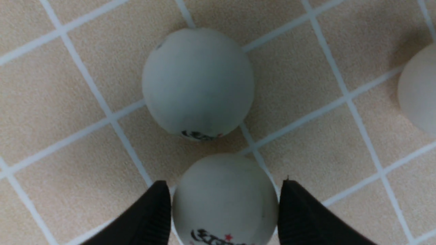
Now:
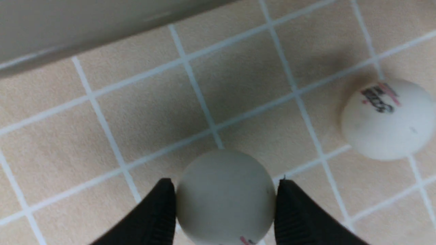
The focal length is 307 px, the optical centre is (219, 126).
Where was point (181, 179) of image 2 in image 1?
moved
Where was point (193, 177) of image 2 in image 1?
moved
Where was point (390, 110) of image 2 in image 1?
out of view
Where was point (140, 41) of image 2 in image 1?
out of view
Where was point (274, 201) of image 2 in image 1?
on the gripper
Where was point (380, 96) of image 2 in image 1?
out of view
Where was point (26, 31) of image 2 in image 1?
out of view
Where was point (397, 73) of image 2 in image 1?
out of view
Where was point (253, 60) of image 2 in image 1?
out of view
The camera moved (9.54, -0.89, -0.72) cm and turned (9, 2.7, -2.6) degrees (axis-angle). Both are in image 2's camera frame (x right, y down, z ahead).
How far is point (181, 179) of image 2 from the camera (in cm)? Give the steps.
Match in image 1: it moved, so can't triangulate
Depth ≈ 11.4 cm
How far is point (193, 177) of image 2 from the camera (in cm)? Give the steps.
Match in image 1: it moved, so can't triangulate
Depth ≈ 11.0 cm
